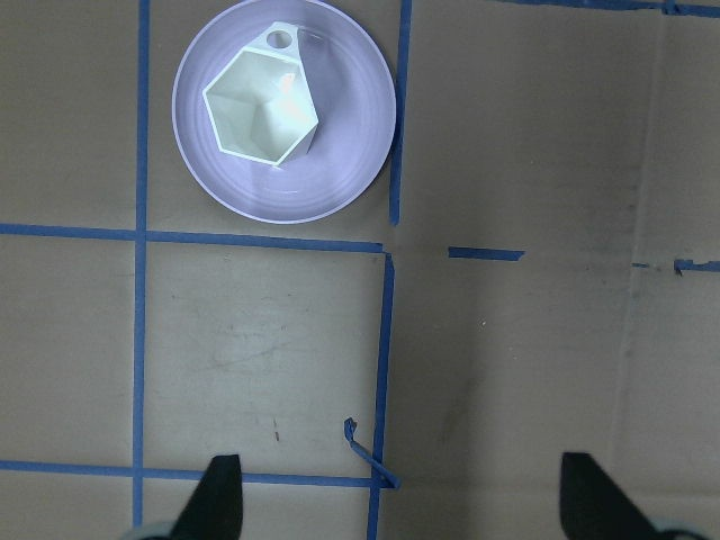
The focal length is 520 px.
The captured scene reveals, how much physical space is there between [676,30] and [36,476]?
0.760 m

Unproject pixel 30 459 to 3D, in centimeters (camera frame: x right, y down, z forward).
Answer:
(-33.5, 19.1, 51.8)

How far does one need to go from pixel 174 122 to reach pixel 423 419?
1.201 feet

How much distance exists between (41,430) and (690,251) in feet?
2.187

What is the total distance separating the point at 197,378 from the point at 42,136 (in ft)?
0.888

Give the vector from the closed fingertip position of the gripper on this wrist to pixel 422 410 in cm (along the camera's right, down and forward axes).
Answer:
(4.6, 8.3, 36.1)

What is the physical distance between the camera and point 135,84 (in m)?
0.482

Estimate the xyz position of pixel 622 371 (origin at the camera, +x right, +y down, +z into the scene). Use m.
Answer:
(0.259, 0.103, 0.523)

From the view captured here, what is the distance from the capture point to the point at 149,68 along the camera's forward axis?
0.481 metres

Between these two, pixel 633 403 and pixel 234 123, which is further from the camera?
pixel 633 403

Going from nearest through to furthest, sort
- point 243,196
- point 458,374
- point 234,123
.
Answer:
point 234,123
point 243,196
point 458,374

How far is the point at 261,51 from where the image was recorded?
0.381 meters

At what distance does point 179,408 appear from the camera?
516 mm

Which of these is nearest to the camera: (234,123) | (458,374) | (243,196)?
(234,123)

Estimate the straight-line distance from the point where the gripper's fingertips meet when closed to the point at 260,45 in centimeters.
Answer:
32.9

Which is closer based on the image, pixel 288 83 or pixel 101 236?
pixel 288 83

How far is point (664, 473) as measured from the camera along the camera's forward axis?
0.536 m

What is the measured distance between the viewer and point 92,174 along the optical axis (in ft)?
1.607

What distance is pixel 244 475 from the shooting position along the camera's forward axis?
20.67 inches

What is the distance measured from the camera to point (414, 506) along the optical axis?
53.3 cm

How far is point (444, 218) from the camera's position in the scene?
0.501 m

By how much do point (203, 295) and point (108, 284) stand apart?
0.298ft

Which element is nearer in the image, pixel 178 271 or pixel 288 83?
pixel 288 83

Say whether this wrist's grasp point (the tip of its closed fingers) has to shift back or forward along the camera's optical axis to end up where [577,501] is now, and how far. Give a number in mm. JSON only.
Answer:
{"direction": "back", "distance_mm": 27}

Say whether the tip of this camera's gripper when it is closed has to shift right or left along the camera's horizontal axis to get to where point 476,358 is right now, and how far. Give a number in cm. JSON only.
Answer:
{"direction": "right", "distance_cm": 9.9}

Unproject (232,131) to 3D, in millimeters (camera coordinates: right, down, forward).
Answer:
(-109, -114, 430)

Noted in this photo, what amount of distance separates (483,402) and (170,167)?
1.250ft
